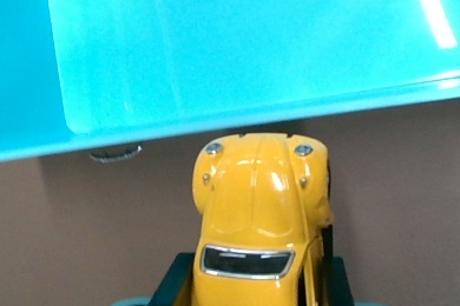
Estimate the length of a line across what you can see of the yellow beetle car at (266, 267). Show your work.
True size ≈ 4.0 cm
Edge pixels: (195, 267), (320, 268)
Size in the image = √((320 - 195)² + (268 - 267)²) = 125 px
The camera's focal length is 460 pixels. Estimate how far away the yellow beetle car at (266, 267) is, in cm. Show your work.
Depth = focal length × true size / size in the image = 460 × 4.0 / 125 = 14.7 cm
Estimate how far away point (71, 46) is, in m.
0.321
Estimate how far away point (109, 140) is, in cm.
24.2
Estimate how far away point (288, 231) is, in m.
0.143
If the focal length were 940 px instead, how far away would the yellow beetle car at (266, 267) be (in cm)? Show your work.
Depth = focal length × true size / size in the image = 940 × 4.0 / 125 = 30.1 cm
